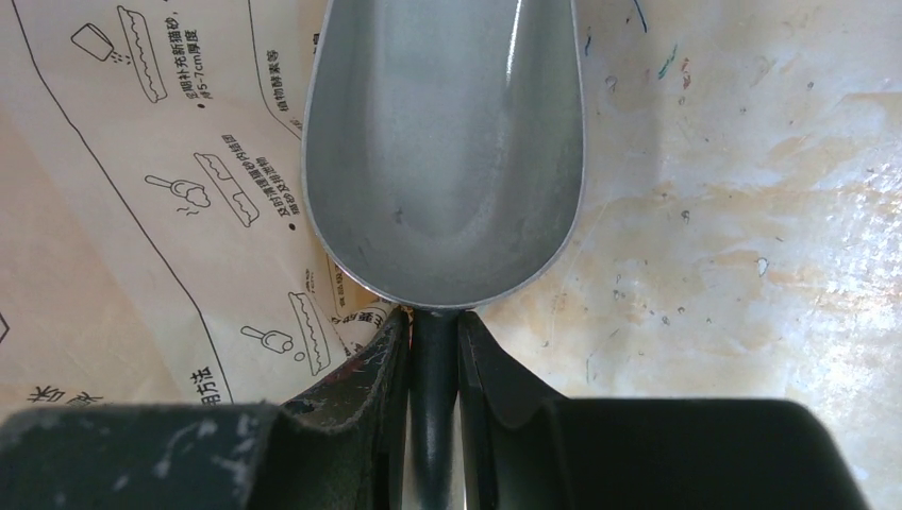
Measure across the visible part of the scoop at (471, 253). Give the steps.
True size ~ 6.5 cm
Opposite edges: (329, 253), (558, 253)
Size in the image = 558 - 329 = 229 px
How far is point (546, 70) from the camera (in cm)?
14.4
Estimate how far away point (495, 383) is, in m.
0.087
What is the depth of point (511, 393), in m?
0.081
